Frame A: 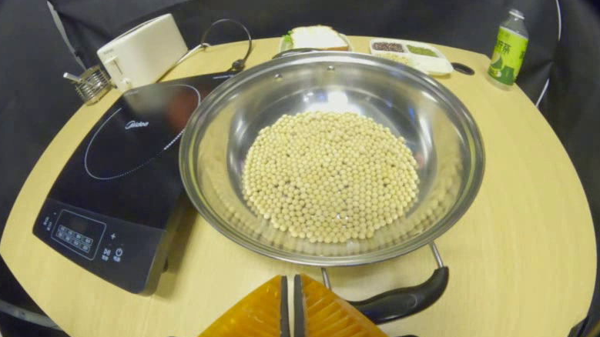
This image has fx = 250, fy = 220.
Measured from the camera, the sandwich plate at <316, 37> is 0.455m away.
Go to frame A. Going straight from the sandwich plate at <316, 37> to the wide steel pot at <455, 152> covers 0.401m.
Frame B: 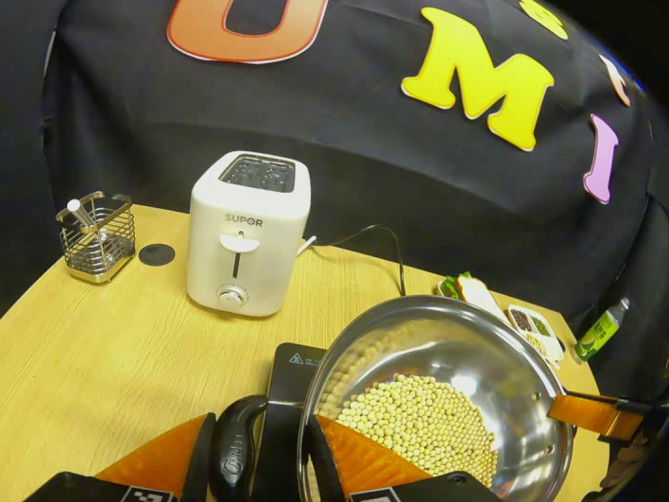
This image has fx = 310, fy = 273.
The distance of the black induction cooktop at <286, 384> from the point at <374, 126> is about 0.508m.
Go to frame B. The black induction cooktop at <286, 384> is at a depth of 0.219m.
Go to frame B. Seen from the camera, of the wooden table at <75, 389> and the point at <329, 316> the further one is the point at <329, 316>.
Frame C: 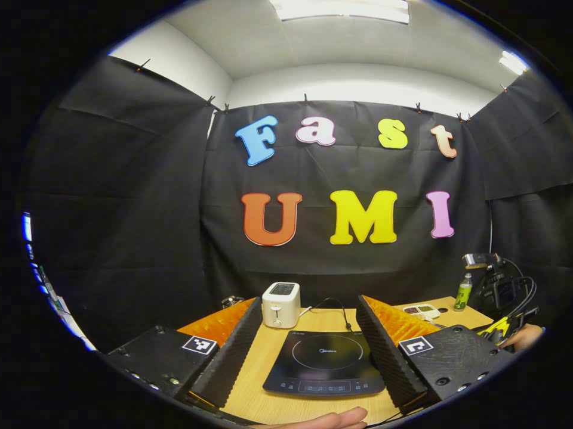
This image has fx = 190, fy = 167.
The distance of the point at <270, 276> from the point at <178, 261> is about 0.470m.
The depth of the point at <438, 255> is 0.716m.
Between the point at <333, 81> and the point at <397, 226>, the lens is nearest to the point at <397, 226>.
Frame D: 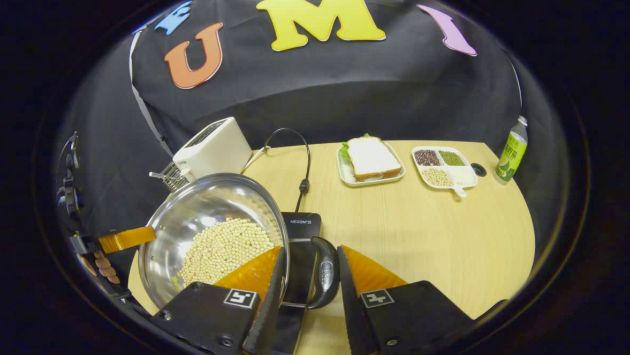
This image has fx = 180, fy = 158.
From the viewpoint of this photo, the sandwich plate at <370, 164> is 0.359m away.
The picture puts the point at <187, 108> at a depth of 0.502m.
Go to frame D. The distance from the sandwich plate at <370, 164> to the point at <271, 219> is 0.250m.
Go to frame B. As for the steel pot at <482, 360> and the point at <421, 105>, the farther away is the point at <421, 105>.
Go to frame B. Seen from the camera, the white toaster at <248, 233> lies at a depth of 0.268m.
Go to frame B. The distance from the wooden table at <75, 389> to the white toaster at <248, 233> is 0.235m.
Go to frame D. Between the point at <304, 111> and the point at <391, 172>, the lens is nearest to the point at <391, 172>.
